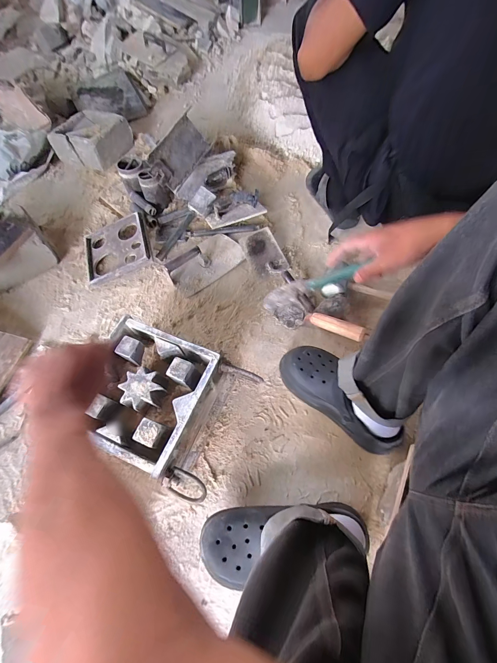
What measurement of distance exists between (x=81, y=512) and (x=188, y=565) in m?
0.480

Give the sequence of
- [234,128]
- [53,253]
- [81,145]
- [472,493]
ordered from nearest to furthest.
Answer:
[472,493] < [53,253] < [81,145] < [234,128]

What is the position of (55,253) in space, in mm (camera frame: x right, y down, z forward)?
(-554, -224, 822)

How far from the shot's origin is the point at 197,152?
2.715ft

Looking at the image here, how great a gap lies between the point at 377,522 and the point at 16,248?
102.8 cm

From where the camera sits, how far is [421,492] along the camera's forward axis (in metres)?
0.358

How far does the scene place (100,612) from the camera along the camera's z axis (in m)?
0.100

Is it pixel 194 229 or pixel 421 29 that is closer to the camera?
pixel 421 29

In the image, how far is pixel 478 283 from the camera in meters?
0.241

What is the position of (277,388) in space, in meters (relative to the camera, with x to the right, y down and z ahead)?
(0.065, 0.128, 0.641)

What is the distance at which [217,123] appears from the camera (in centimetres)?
108.8

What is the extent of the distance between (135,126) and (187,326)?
0.962m

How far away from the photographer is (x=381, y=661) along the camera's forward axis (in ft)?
0.640

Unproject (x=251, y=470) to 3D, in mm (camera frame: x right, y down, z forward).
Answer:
(6, 277, 571)

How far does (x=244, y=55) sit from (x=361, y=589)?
6.205 feet

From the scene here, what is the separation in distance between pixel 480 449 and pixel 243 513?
361 mm

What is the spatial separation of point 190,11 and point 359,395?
1902mm

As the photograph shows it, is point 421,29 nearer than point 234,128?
Yes

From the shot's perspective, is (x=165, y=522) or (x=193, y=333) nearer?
(x=165, y=522)

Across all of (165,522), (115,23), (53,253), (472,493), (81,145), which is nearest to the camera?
(472,493)

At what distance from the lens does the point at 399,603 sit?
0.797ft

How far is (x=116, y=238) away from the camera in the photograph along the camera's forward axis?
0.824 metres

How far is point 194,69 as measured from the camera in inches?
50.66
